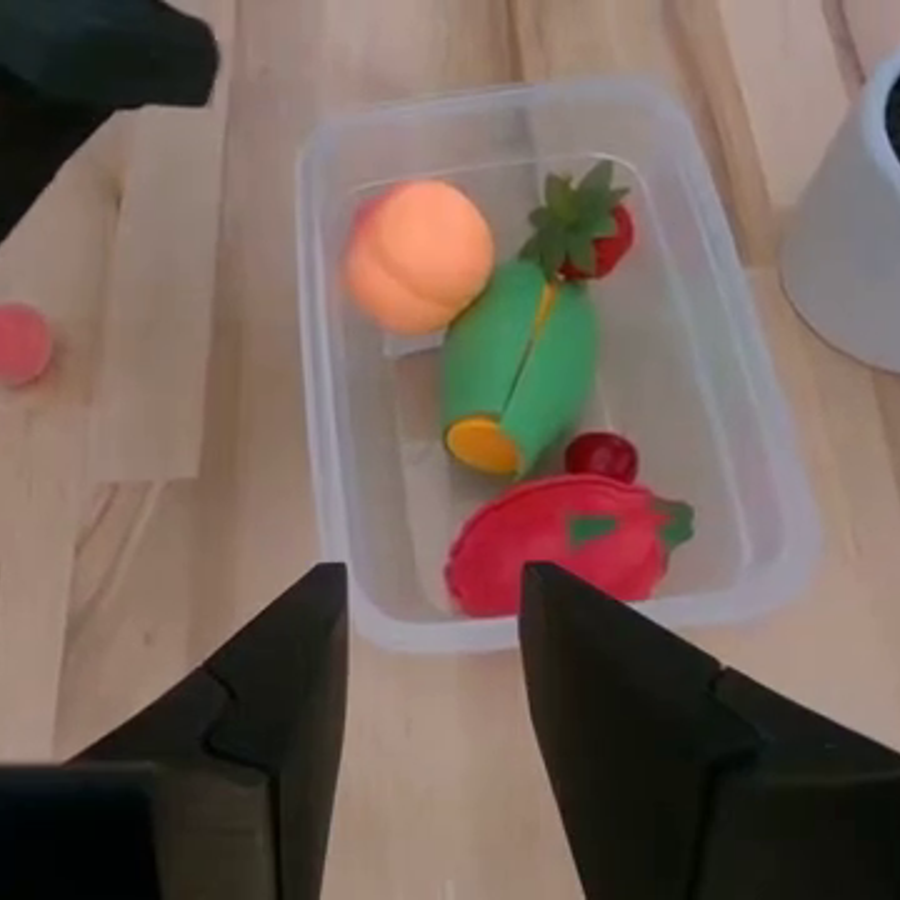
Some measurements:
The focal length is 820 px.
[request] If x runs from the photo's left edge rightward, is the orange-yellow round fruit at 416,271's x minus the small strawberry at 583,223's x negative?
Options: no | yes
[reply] yes
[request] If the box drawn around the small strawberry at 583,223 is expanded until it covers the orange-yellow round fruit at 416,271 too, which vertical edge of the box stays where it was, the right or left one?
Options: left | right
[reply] right
